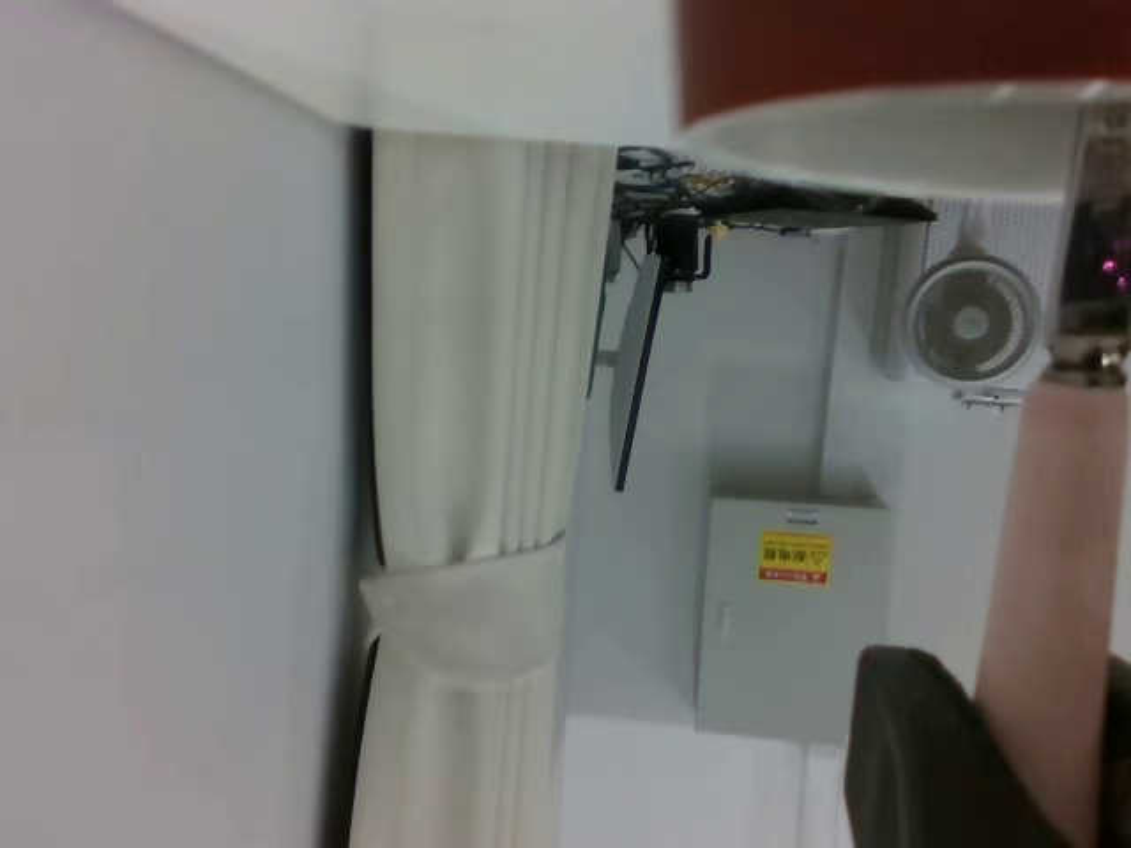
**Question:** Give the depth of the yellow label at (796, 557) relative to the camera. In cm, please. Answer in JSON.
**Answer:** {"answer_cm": 431.5}

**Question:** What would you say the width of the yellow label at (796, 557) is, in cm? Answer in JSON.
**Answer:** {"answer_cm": 27.5}

